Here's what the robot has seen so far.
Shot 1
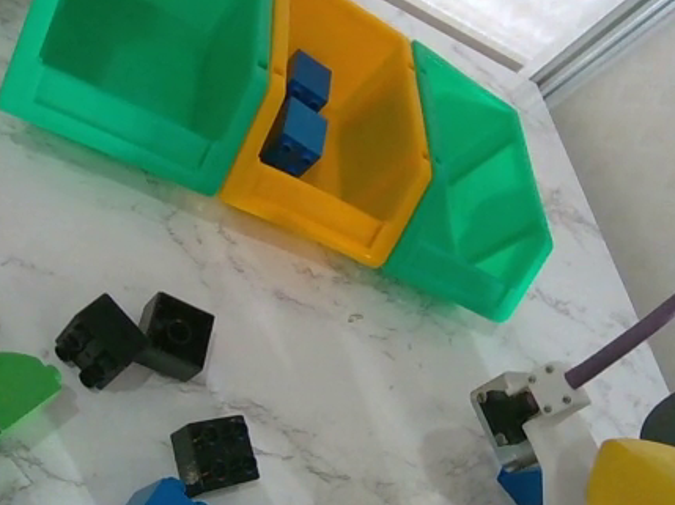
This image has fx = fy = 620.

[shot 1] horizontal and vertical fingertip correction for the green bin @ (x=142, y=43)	9.4 centimeters left, 0.6 centimeters up.
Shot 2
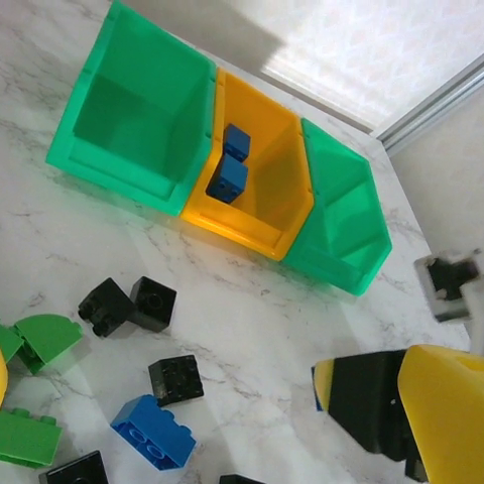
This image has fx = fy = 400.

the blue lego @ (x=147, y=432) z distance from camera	24.6 centimeters.
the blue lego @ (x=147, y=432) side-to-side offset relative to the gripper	3.4 centimeters left.
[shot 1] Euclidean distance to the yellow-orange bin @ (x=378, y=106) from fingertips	39.0 centimeters.
